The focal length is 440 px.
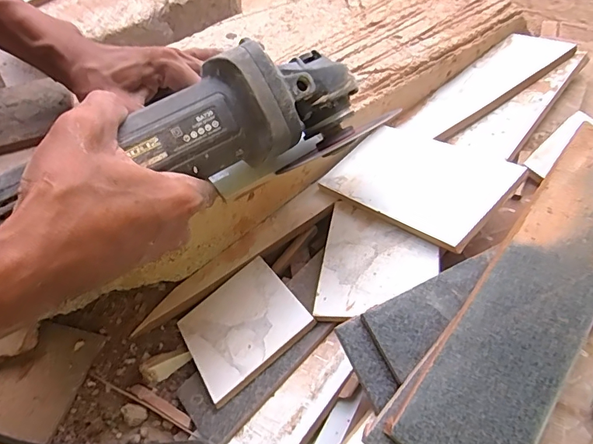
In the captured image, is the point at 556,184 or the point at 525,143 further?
the point at 525,143

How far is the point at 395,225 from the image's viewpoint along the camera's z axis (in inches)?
13.74

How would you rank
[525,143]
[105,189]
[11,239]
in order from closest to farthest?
[11,239]
[105,189]
[525,143]

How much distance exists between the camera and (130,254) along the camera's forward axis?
239mm

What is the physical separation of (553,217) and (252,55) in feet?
0.760

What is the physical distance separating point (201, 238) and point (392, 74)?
0.757ft

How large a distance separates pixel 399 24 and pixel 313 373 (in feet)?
1.153

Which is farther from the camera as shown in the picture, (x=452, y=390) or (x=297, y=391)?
(x=297, y=391)

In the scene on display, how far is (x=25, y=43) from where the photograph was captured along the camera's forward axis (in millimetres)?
334

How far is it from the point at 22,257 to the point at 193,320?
0.622 ft

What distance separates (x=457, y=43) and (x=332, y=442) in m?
0.377

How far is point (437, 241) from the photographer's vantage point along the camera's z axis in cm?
31.9

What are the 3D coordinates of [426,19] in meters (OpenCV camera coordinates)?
(0.133, -0.208, 0.457)

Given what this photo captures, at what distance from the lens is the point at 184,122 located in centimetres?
26.8

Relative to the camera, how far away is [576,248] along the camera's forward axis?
0.990ft

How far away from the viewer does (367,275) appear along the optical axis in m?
0.335

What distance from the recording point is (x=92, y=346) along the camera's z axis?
0.373 meters

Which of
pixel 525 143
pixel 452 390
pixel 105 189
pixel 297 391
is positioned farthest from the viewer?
pixel 525 143

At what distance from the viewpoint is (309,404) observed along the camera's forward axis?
0.306m

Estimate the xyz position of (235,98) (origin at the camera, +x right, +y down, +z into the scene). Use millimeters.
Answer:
(-38, -77, 277)

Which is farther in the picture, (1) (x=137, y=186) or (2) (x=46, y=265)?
(1) (x=137, y=186)

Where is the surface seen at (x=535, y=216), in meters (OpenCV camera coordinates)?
(0.165, -0.004, 0.307)

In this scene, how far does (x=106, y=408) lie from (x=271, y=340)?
14.3 cm
